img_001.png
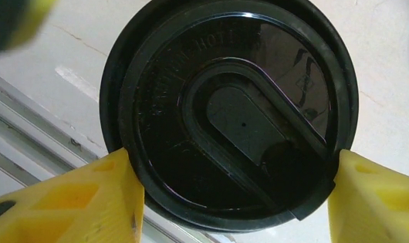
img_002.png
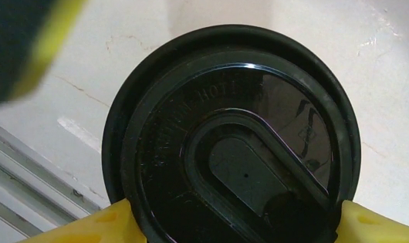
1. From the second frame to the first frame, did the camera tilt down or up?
Down.
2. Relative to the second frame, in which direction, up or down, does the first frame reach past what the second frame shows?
Down.
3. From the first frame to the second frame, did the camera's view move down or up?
Up.
